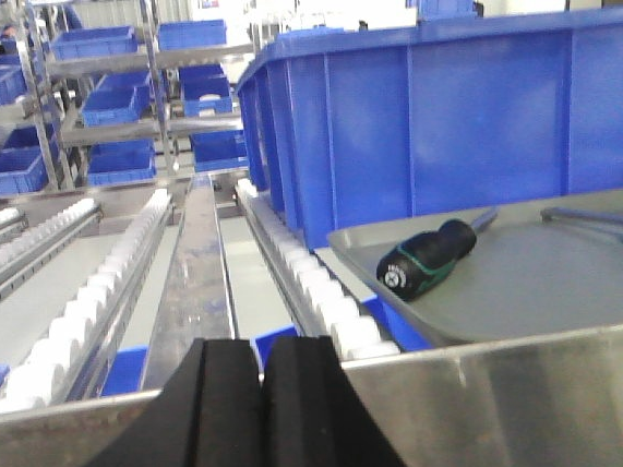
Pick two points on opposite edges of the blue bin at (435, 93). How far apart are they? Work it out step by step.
True size ≈ 15.1 cm
Edges: (426, 24), (452, 210)
Apparent size = √((452 - 426)² + (210 - 24)²) = 188 px
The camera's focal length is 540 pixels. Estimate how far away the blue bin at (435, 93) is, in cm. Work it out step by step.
Depth = focal length × true size / apparent size = 540 × 15.1 / 188 = 43.4 cm
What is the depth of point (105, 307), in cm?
40.2
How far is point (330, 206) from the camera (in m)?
0.44
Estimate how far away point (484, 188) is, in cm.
45.6
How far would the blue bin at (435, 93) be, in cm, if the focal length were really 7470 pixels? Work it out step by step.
Depth = focal length × true size / apparent size = 7470 × 15.1 / 188 = 600.0 cm
